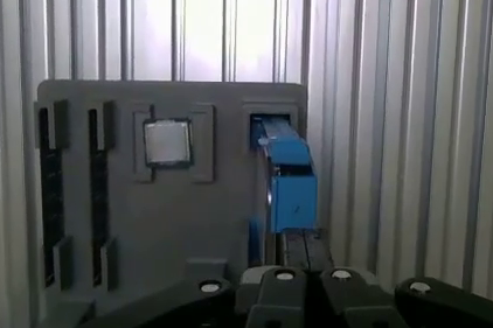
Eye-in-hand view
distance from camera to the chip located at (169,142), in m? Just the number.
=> 0.345
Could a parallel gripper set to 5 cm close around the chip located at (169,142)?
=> yes
